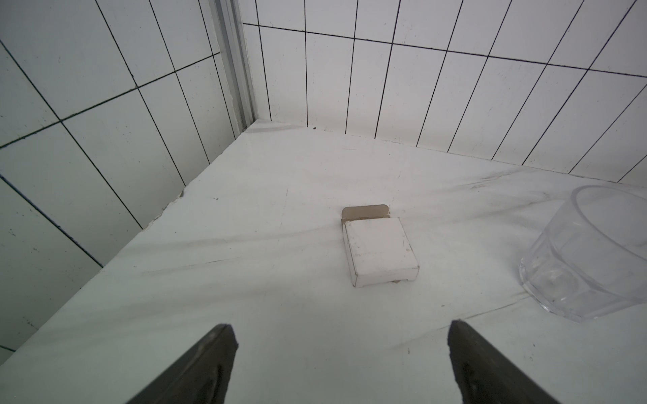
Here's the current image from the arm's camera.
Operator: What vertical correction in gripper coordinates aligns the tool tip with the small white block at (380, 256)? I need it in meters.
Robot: 0.048 m down.
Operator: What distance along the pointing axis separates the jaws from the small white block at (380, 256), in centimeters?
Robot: Around 10.4 cm.
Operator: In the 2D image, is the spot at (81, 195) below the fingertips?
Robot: No.
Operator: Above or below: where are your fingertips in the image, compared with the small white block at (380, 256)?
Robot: Below.
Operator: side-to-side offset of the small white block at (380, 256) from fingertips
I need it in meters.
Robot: 0.045 m right.
